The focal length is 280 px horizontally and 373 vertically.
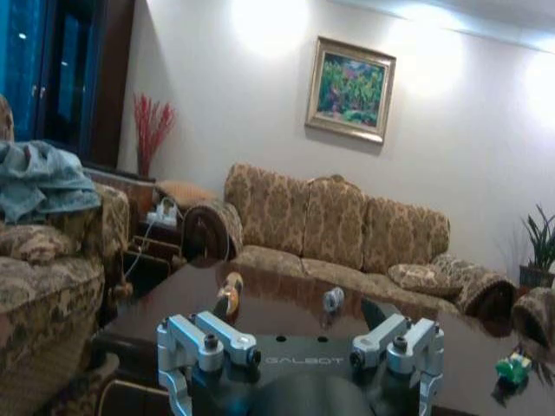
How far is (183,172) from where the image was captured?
9.170 feet

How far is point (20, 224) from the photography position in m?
1.13

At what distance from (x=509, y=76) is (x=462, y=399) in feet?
10.01

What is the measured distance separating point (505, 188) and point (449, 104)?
853 millimetres

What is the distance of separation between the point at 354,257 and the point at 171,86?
7.015 feet

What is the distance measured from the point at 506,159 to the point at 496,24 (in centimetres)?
99.9

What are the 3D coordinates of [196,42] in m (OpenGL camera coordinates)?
(-0.832, 1.227, -2.761)

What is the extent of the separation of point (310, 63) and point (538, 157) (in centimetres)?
239.2

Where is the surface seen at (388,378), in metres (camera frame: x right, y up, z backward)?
(0.044, -0.052, -0.114)

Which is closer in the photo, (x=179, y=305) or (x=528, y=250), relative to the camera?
(x=179, y=305)

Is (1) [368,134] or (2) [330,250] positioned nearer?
(2) [330,250]

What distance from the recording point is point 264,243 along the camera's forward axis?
243.2 centimetres

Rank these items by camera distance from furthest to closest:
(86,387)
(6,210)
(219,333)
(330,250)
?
(330,250) > (86,387) > (6,210) > (219,333)

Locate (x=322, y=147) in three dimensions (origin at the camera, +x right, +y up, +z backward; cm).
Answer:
(40.8, 45.5, -280.4)

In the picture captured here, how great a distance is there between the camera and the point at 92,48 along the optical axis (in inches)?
93.01

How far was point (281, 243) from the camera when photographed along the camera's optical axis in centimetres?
244.2

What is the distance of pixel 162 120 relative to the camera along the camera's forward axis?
2701 millimetres

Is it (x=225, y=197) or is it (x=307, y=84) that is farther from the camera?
(x=307, y=84)

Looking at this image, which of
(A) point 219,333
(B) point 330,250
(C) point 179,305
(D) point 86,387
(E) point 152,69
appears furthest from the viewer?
(E) point 152,69

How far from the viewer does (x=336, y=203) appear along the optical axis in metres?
2.53

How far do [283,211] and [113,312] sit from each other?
1428mm

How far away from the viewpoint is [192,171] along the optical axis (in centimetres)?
279.6

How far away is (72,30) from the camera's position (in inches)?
94.53
